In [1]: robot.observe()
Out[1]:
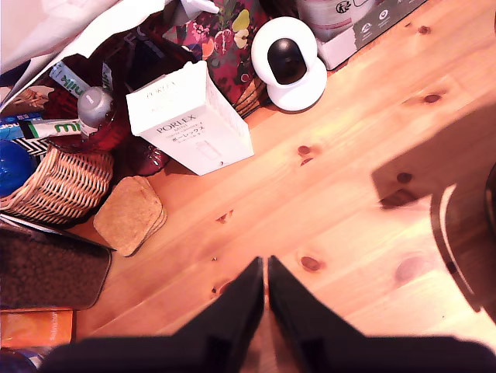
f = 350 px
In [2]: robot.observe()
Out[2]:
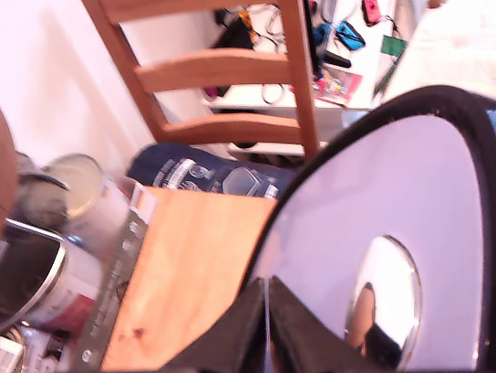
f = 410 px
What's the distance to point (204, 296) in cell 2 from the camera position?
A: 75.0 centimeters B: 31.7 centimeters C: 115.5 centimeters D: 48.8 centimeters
D
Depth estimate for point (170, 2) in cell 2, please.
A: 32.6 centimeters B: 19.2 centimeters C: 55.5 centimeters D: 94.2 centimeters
C
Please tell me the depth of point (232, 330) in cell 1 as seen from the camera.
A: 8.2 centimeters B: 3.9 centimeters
A
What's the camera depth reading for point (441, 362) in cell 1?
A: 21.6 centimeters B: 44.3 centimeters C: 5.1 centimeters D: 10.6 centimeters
C
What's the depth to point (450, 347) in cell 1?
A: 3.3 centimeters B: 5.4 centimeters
B
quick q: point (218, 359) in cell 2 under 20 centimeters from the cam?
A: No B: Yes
B
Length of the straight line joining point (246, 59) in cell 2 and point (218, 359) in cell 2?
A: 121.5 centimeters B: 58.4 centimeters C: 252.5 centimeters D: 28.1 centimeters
B
